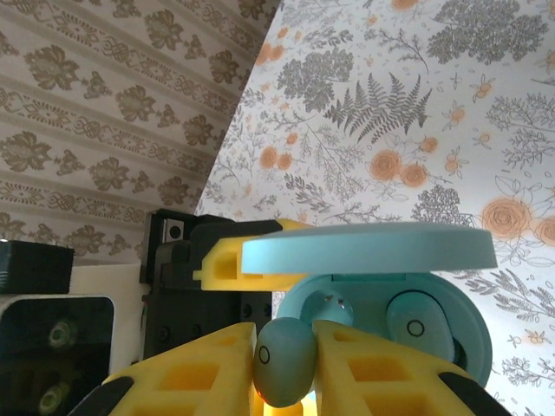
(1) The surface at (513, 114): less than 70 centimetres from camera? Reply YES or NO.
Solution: YES
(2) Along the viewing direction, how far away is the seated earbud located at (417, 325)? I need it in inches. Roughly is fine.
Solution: Maybe 3 inches.
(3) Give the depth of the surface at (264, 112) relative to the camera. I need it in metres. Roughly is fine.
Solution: About 0.61 metres.
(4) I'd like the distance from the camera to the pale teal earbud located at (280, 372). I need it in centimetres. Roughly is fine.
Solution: I'd say 8 centimetres.
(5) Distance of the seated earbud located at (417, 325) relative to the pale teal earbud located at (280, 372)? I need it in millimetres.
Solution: Best guess: 37 millimetres.
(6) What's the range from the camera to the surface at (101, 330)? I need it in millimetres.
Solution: I'd estimate 116 millimetres.
